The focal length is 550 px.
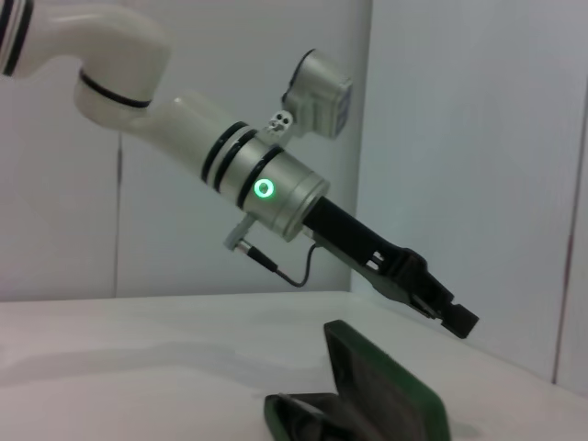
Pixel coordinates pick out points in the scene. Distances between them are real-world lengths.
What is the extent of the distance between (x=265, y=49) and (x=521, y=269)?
0.469m

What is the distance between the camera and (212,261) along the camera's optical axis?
2.704 feet

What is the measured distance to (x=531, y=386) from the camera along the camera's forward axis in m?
0.591

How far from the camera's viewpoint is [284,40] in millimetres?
831

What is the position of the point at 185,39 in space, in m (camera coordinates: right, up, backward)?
(-0.157, 0.248, -0.763)

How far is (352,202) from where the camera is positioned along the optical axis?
0.929 metres

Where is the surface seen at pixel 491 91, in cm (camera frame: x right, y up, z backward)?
(23.1, 15.9, -68.0)

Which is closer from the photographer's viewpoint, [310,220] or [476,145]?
[310,220]

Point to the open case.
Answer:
(390, 394)

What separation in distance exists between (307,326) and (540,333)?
0.277 meters

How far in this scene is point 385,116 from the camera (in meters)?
0.859

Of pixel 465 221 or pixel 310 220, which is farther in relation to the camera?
pixel 465 221

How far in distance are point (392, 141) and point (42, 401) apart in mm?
585

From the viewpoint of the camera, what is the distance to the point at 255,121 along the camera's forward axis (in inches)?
32.62

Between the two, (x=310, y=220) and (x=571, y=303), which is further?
(x=571, y=303)

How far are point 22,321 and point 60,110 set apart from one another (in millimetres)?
254

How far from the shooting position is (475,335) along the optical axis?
27.46 inches

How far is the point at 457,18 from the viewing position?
0.734 meters
